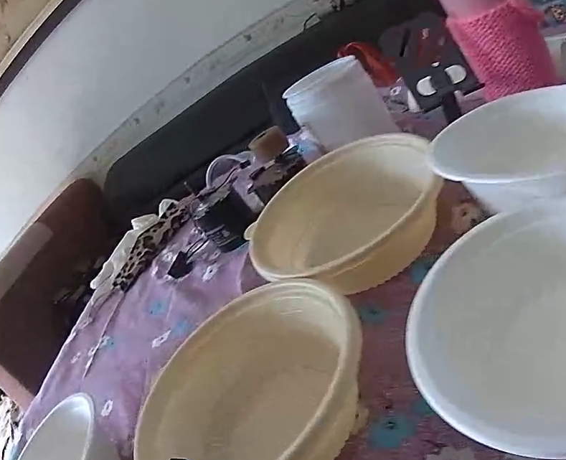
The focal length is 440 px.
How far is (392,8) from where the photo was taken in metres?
1.31

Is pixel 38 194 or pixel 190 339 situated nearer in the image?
pixel 190 339

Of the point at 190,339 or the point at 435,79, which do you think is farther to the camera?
the point at 435,79

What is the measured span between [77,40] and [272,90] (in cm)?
96.5

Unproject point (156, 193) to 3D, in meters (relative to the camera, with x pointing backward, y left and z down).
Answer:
(-1.726, 0.503, -0.163)

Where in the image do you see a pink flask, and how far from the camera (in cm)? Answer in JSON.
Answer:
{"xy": [492, 30], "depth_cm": 31.2}

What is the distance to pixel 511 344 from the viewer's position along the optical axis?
177 mm

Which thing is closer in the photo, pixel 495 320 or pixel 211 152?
pixel 495 320

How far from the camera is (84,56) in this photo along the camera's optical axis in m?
1.72

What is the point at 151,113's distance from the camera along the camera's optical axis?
1.84 m

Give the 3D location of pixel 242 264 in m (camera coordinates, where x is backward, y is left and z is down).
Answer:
(-0.441, 0.040, 0.034)

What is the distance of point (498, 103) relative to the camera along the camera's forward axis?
11.31 inches

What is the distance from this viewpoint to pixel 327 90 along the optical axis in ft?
1.31

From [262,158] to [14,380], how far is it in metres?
1.36

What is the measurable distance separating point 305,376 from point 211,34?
1.69m

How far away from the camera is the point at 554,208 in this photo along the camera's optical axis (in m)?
0.18

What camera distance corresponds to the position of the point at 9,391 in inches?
51.53

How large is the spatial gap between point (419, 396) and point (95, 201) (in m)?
2.01
